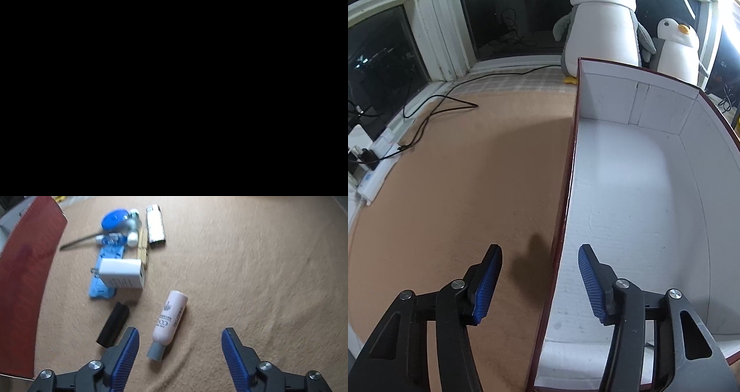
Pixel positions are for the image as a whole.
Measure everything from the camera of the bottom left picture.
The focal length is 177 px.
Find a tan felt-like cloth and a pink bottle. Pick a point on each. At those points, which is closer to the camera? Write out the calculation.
Tan felt-like cloth: at (279, 264), depth ≈ 20.5 cm
Pink bottle: at (169, 322), depth ≈ 16.6 cm
Depths: 16.6 < 20.5
Answer: pink bottle
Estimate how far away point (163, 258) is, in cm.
22.7
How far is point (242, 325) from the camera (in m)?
0.176
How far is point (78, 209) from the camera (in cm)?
32.1
